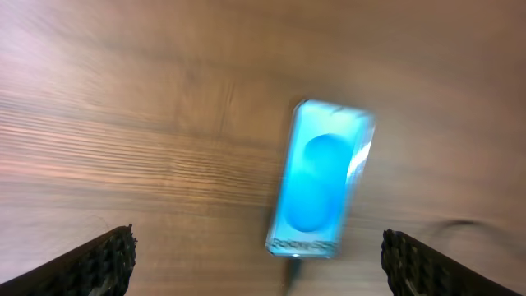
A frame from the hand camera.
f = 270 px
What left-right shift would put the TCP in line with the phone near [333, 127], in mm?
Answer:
right: 62
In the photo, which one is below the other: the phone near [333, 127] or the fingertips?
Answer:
the fingertips
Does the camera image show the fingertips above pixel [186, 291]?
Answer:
yes
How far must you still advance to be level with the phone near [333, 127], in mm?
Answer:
149
